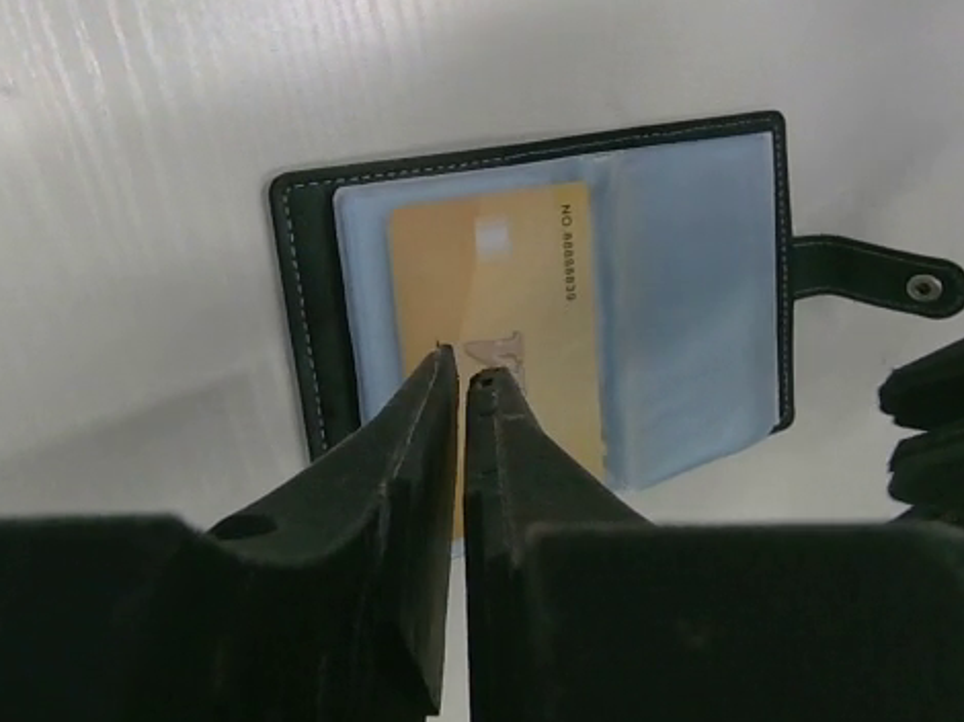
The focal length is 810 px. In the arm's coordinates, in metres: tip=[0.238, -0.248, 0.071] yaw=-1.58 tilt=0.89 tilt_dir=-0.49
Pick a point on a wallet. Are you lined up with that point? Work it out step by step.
Wallet: pixel (700, 269)
Spot straight below the gripper: (377, 348)
Gap right in the picture ≈ 0.101 m
Gap up in the picture ≈ 0.013 m
Picture right, in the arm's axes = (cos(yaw), sin(yaw)) = (cos(-1.58), sin(-1.58)) = (-0.009, -1.000)
Picture up, in the arm's axes = (-sin(yaw), cos(yaw)) = (1.000, -0.009)
Move = gap right * picture right + gap up * picture up = 0.101 * (-0.009, -1.000) + 0.013 * (1.000, -0.009) = (0.012, -0.101) m
New position = tip + move = (0.238, -0.248) + (0.012, -0.101) = (0.250, -0.349) m
Distance to move = sqrt(0.012^2 + (-0.101)^2) = 0.102 m
Lined up (within 0.02 m)? 0.102 >= 0.02, so no
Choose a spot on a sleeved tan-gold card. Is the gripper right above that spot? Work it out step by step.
Sleeved tan-gold card: pixel (489, 269)
Spot straight below the gripper: (377, 348)
Gap right in the picture ≈ 0.027 m
Gap up in the picture ≈ 0.017 m
Picture right, in the arm's axes = (cos(yaw), sin(yaw)) = (cos(-1.58), sin(-1.58)) = (-0.009, -1.000)
Picture up, in the arm's axes = (-sin(yaw), cos(yaw)) = (1.000, -0.009)
Move = gap right * picture right + gap up * picture up = 0.027 * (-0.009, -1.000) + 0.017 * (1.000, -0.009) = (0.017, -0.027) m
New position = tip + move = (0.238, -0.248) + (0.017, -0.027) = (0.255, -0.275) m
Distance to move = sqrt(0.017^2 + (-0.027)^2) = 0.032 m
Lined up (within 0.02 m)? 0.032 >= 0.02, so no
